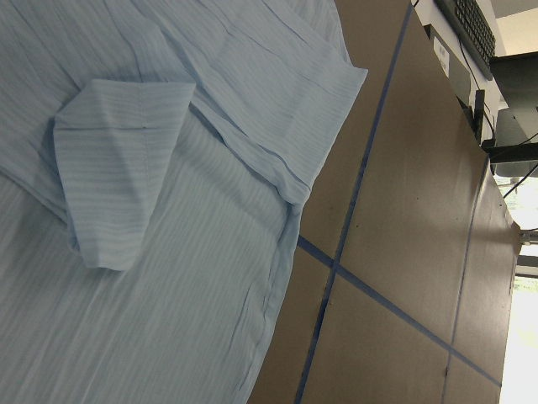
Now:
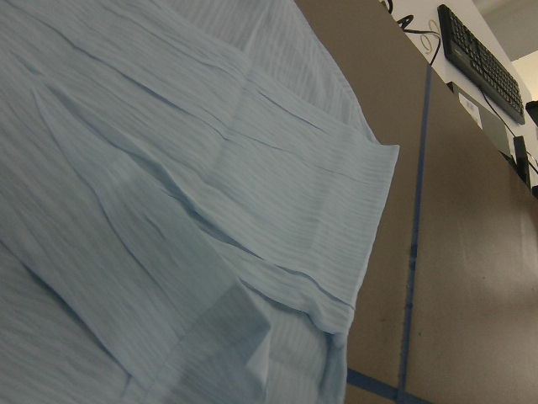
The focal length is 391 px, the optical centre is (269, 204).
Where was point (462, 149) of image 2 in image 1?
[423, 88]
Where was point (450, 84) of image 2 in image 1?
[428, 27]
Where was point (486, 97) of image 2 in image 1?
[462, 46]
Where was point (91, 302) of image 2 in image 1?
[124, 136]
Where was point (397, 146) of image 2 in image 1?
[366, 70]
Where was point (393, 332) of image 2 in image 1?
[337, 218]
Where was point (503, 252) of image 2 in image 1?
[438, 183]
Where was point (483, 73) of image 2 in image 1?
[461, 25]
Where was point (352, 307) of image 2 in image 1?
[309, 188]
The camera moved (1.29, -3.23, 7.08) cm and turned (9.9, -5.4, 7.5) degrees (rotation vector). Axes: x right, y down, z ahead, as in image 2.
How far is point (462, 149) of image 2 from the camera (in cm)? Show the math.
Same point in image 1: (423, 88)
Lens distortion: small
With the camera's turn undone = (423, 88) rotated by (-9.9, 5.4, -7.5) degrees = (448, 134)
Shift in y = 134 - 149 = -15 px
Pixels from centre = 134 - 204 = -70 px
Depth = (focal length * move down - pixels from centre * move ahead) / shift = (391 * (-3.23) - (-70) * 7.08) / (-15) = (-1262.93 - (-495.6)) / (-15) = -767.33 / (-15) = 51.2 cm
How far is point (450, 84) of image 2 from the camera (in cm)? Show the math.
Same point in image 1: (428, 27)
Lens distortion: small
With the camera's turn undone = (428, 27) rotated by (-9.9, 5.4, -7.5) degrees = (441, 77)
Shift in x = 441 - 450 = -9 px, too small to triangulate
Depth ~ 64.9 cm
